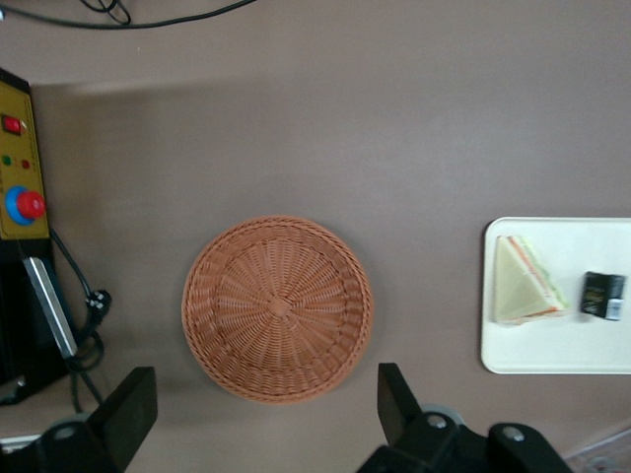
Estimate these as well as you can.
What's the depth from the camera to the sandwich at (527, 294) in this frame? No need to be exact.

57 cm.

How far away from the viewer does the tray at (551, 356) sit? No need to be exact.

65 cm.

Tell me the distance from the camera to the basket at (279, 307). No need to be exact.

63 cm.

